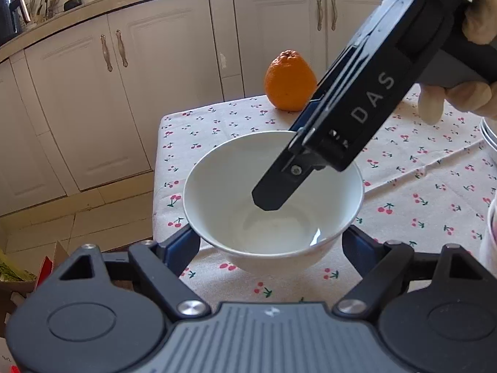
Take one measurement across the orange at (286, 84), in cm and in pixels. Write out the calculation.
Real size ≈ 8.1 cm
Edge pixels: (269, 101), (309, 65)
Size in pixels = sqrt((309 - 269)^2 + (101 - 65)^2) = 54 px
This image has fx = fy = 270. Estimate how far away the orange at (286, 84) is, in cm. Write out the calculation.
Distance from the camera = focal length * real size / size in pixels = 270 * 8.1 / 54 = 40.5 cm
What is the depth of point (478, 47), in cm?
10.2
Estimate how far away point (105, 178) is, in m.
1.037
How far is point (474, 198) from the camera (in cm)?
23.5
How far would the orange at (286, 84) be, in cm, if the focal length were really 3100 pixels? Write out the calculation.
Distance from the camera = focal length * real size / size in pixels = 3100 * 8.1 / 54 = 465.0 cm
